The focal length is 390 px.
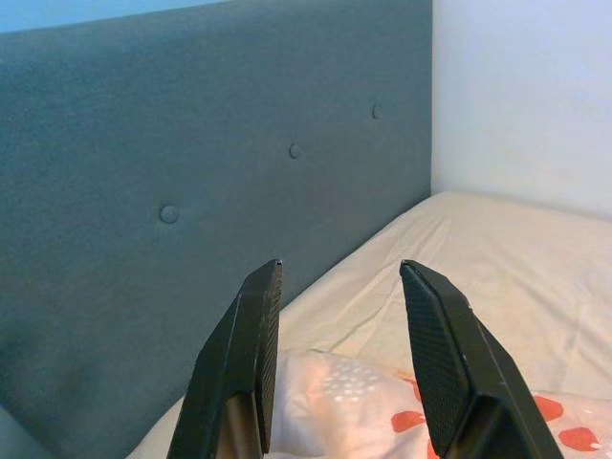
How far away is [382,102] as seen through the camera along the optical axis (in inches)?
28.11

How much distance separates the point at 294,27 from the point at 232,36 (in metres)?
0.10

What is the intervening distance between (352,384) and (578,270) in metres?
0.53

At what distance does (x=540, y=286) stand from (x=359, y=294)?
29.6 centimetres

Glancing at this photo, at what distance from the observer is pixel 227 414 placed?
0.212 feet

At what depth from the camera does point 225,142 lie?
1.572 feet

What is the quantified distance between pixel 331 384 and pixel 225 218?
258 millimetres

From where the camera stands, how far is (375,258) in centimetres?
73.5

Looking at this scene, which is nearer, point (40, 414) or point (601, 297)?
point (40, 414)

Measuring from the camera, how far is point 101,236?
40.0cm

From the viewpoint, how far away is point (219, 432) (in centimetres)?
6.1

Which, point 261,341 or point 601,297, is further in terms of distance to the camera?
point 601,297

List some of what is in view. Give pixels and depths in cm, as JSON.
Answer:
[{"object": "grey-blue upholstered headboard", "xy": [192, 143], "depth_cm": 44.7}]

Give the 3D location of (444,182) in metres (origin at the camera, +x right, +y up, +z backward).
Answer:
(0.334, 0.101, -0.927)

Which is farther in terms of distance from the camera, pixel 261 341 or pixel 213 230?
pixel 213 230

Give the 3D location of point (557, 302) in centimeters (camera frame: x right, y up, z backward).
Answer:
(38.9, -12.1, -59.4)

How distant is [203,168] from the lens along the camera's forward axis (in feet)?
1.53

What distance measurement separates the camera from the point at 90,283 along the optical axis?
404mm
